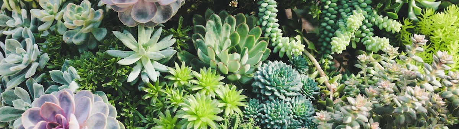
Looking through the camera, the blue-green echeveria rosette at column 230, row 44 is about 766 mm away.
The range from the camera to the thick fleshy leaf at column 119, row 53 is 718 mm.
The point at column 78, row 17 has a depth from the camera of 728 mm.
As far as I can tell, the point at column 424, row 28 is 871 mm from the camera.
The z-distance from the camera to the point at column 167, row 87 is 722 mm.
The blue-green echeveria rosette at column 230, row 44 lies at a distance from the thick fleshy leaf at column 119, row 53 of about 195 mm.
